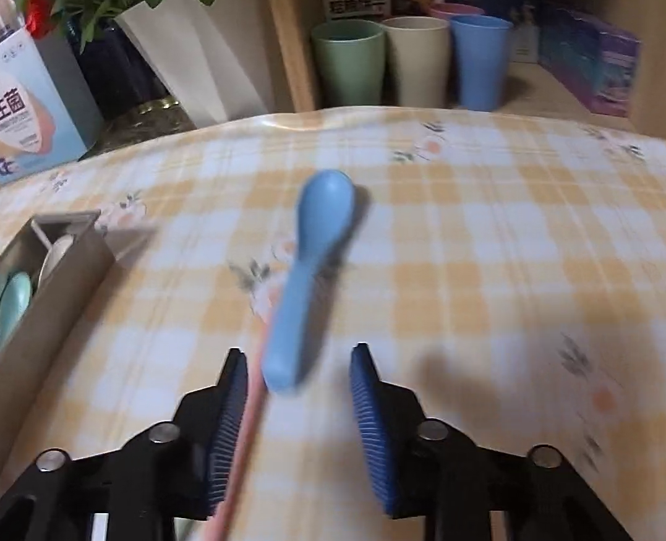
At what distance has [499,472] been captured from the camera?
71mm

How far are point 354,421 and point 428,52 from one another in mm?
336

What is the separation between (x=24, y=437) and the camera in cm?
15.5

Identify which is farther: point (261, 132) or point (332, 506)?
point (261, 132)

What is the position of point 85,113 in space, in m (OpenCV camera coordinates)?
(-0.368, -0.240, 0.452)

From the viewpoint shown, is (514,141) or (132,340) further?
(514,141)

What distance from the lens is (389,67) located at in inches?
13.76

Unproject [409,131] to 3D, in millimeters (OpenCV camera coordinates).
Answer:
(65, -115, 300)

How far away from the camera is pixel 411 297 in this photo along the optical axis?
0.199 metres

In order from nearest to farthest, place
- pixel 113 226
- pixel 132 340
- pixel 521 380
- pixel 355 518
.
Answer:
pixel 355 518, pixel 521 380, pixel 132 340, pixel 113 226

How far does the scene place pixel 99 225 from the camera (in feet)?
0.936

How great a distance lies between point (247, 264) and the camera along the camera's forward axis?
0.230 m

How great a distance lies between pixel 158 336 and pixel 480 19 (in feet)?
1.448

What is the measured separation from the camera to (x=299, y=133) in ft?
1.041

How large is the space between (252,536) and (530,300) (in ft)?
0.578

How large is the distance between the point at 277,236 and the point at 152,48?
234 mm

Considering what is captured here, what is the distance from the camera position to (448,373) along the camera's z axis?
0.167 metres

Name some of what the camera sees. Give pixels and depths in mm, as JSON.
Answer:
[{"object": "blue spoon", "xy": [303, 279], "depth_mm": 192}]
